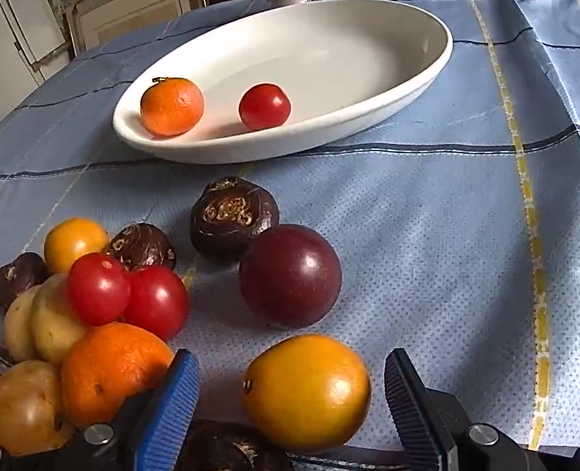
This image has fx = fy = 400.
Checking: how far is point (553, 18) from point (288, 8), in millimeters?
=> The distance of point (553, 18) from point (288, 8) is about 283 millimeters.
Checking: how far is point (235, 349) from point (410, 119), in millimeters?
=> The distance of point (235, 349) from point (410, 119) is about 171 millimeters.
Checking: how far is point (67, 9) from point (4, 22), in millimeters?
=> The distance of point (67, 9) from point (4, 22) is about 303 millimeters.
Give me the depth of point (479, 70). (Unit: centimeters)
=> Looking through the camera, point (479, 70) is about 26.1 centimeters away.
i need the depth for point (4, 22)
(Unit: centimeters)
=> Along the camera's viewing axis, point (4, 22) is 107.8 centimeters out.
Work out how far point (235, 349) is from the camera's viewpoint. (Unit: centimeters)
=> The range from the camera to point (235, 349) is 15.6 centimeters.
